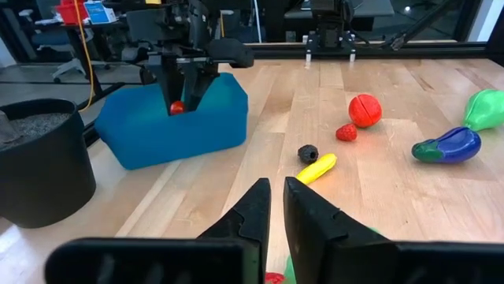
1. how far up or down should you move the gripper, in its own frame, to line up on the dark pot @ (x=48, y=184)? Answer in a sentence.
It's 6.1 centimeters down.
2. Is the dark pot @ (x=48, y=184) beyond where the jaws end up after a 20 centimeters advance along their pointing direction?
no
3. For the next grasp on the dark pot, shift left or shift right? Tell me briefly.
Confirmed: left.
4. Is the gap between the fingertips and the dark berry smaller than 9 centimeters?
no
